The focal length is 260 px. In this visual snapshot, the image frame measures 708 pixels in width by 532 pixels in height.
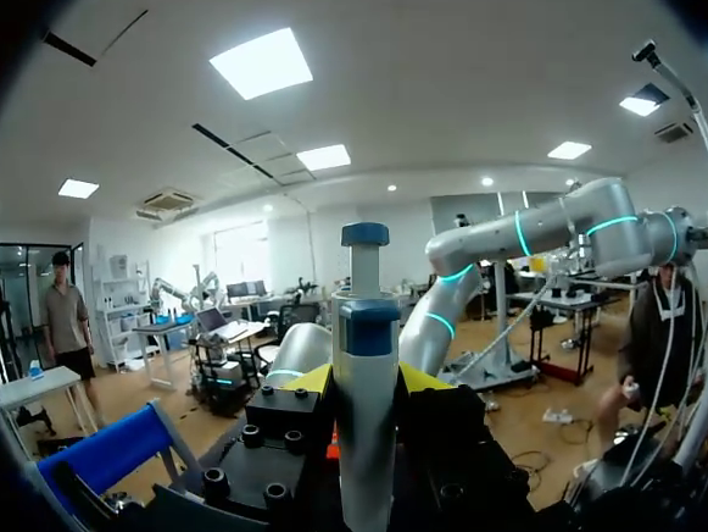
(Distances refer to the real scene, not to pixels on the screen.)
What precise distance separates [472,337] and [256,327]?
2.93 metres

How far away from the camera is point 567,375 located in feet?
5.07

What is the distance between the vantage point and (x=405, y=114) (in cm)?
225.1

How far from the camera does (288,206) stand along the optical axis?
4813 millimetres

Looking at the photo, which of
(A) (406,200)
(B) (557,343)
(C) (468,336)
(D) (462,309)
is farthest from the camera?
(A) (406,200)

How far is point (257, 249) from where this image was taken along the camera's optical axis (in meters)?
5.60

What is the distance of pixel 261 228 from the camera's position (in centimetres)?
559.0

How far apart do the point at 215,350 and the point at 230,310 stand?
8.909 ft

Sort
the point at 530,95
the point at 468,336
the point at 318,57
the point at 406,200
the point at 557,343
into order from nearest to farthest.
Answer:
the point at 318,57 < the point at 530,95 < the point at 557,343 < the point at 468,336 < the point at 406,200

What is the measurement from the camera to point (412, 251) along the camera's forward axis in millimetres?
5310

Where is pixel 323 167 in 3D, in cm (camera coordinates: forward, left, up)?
(350.9, 44.2, 140.4)

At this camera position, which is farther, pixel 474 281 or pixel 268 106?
pixel 268 106

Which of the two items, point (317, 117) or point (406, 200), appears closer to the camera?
point (317, 117)

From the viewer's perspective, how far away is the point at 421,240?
532.7cm

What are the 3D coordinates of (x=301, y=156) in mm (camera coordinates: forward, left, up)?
(2963, 655, 1349)

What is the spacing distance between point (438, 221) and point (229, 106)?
183.18 inches

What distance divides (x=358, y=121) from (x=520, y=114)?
70.83 inches

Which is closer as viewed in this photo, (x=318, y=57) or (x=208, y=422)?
(x=318, y=57)

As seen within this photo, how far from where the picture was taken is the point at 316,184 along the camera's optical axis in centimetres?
387.7

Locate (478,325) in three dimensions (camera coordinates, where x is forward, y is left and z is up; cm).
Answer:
(397.7, -211.3, -100.9)

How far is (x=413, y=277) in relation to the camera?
5275 mm

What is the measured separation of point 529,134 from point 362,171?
98.87 inches

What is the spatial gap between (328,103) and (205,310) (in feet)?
7.15
